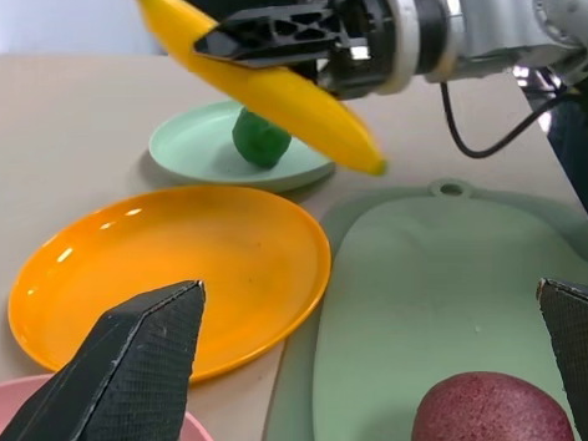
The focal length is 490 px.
Along the viewing direction, how far away is pixel <156, 211>, in cm? Round it.
39 cm.
What's the depth of pixel <548, 234> in this frame, in cm? Round it.
34 cm.
When you look at this picture and think about how far things are from the camera, which would you say is nearer, the bumpy dark green fruit @ <262, 136> or pixel <365, 45>?
Pixel <365, 45>.
If I'm looking through this camera, how far away is the mint green plate @ <197, 153>, in cm? Round it.
48 cm.
Which one is closer up, pixel <278, 313> or pixel <354, 424>?
Pixel <354, 424>.
